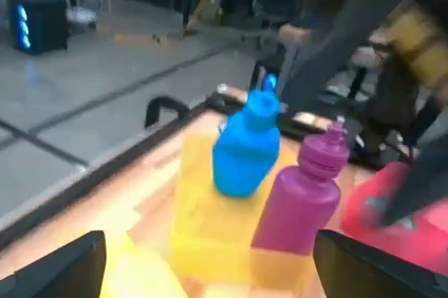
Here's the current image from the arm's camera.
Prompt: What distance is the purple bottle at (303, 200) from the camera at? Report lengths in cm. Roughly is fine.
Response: 35 centimeters

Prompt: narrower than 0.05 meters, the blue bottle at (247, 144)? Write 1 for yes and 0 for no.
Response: 0

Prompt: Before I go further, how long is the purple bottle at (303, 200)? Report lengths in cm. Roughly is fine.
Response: 15 centimeters

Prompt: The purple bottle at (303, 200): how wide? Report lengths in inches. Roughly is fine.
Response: 3 inches

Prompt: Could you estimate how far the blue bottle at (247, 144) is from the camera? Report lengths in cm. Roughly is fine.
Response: 48 centimeters

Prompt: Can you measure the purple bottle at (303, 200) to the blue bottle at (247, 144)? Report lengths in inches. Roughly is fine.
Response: 6 inches

